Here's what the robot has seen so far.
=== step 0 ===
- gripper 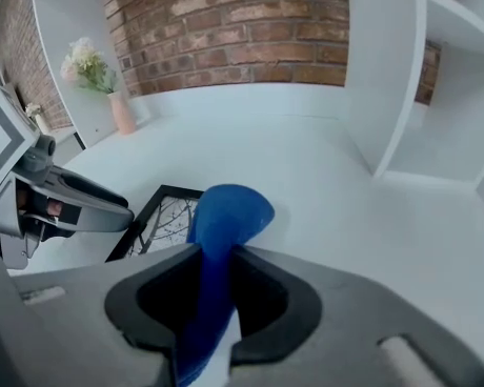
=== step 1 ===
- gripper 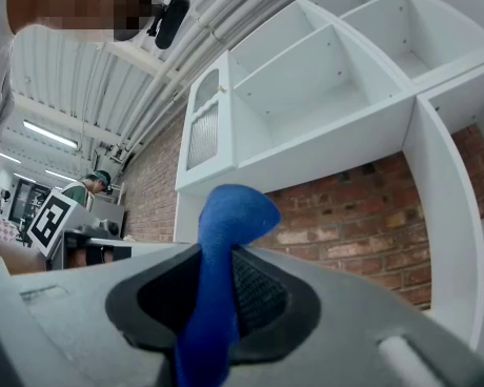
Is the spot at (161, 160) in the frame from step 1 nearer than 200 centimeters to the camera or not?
Yep.
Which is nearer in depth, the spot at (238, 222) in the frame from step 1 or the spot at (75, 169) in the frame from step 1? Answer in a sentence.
Between the spot at (238, 222) in the frame from step 1 and the spot at (75, 169) in the frame from step 1, the one closer to the camera is the spot at (238, 222) in the frame from step 1.
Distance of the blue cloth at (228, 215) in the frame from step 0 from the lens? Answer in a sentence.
The blue cloth at (228, 215) in the frame from step 0 has a depth from the camera of 11.7 centimeters.
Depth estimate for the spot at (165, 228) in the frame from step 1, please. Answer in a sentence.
The photo places the spot at (165, 228) in the frame from step 1 at a depth of 121.7 centimeters.
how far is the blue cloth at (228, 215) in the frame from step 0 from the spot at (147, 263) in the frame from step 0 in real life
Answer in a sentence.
As the crow flies, the spot at (147, 263) in the frame from step 0 to the blue cloth at (228, 215) in the frame from step 0 is 6.2 centimeters.
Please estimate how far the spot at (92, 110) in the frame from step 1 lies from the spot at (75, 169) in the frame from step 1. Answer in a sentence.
The straight-line distance between the spot at (92, 110) in the frame from step 1 and the spot at (75, 169) in the frame from step 1 is 295.2 centimeters.
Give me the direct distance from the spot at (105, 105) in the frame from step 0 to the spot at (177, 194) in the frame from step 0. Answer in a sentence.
The spot at (177, 194) in the frame from step 0 lies at a distance from the spot at (105, 105) in the frame from step 0 of about 47.3 centimeters.
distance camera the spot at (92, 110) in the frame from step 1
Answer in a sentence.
The range from the camera to the spot at (92, 110) in the frame from step 1 is 167.2 centimeters.
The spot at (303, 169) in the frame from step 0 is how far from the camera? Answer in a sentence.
The camera sees the spot at (303, 169) in the frame from step 0 at a depth of 23.2 centimeters.
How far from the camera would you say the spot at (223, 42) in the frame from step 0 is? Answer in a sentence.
The spot at (223, 42) in the frame from step 0 sits 32.3 centimeters from the camera.
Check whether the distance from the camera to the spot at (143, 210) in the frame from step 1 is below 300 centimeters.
Yep.
